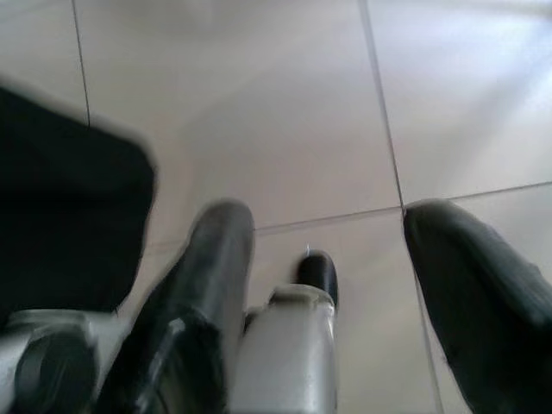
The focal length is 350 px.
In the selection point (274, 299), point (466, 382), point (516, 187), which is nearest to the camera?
point (466, 382)

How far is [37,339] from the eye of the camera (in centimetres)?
28.3

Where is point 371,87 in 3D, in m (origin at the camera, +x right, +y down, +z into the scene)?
(0.148, -0.180, 0.549)

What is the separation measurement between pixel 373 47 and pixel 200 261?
571 mm

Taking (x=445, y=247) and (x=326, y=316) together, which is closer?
(x=445, y=247)

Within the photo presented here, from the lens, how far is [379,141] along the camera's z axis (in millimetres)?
545

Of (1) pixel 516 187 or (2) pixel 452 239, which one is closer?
(2) pixel 452 239

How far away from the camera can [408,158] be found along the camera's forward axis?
53.9 centimetres

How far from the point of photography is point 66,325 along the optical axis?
1.054 feet

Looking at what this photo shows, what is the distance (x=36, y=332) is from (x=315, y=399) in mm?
261

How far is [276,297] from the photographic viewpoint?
0.34m

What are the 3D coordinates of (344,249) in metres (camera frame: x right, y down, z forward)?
(0.106, 0.075, 0.548)

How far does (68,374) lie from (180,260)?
291 mm

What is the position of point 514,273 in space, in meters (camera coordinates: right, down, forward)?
(0.043, 0.013, 0.063)

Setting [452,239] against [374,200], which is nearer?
[452,239]

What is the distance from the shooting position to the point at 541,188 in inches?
19.94

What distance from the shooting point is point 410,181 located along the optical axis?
1.759 ft

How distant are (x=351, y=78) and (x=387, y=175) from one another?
0.17 metres

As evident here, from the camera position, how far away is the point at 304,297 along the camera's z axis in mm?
380

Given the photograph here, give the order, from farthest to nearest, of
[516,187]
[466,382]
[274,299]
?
[516,187]
[274,299]
[466,382]

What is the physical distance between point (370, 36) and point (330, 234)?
319 mm

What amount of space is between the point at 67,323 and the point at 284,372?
0.27 meters

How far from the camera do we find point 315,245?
557 millimetres
